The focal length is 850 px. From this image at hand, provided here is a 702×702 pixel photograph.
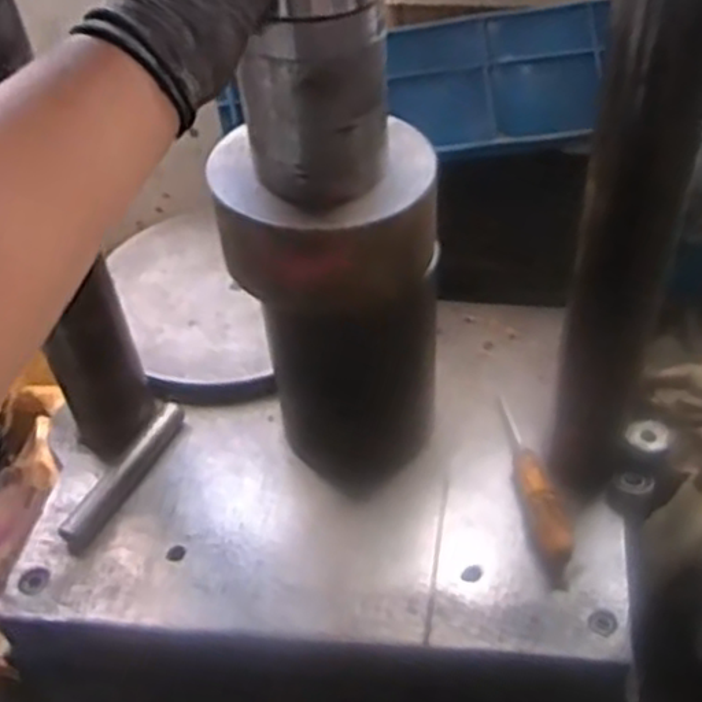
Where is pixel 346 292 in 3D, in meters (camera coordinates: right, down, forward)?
(0.000, -0.036, 0.562)

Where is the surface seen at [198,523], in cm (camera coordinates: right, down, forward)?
(-11.5, 13.6, 67.8)

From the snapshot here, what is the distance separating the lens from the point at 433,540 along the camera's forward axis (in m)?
0.65

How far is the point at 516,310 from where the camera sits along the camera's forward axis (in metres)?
0.83

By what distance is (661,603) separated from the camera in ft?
2.27

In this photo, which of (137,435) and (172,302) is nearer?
(137,435)

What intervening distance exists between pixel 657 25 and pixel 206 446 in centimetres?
47.7

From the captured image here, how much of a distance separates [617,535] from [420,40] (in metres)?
0.48

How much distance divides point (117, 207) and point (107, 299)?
287 mm

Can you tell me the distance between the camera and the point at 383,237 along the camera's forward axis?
0.54 metres

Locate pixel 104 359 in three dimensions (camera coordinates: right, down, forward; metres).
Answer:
(-0.185, 0.009, 0.691)

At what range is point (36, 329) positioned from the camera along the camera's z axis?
356mm

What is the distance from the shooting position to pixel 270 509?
0.69 m

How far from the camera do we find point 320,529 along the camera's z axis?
2.199 feet

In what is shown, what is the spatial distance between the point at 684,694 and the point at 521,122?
1.753ft

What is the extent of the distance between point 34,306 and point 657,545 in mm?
549

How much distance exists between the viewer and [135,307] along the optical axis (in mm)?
842

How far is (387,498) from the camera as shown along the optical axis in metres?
0.68

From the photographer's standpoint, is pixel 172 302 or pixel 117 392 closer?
pixel 117 392

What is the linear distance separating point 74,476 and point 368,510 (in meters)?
0.23
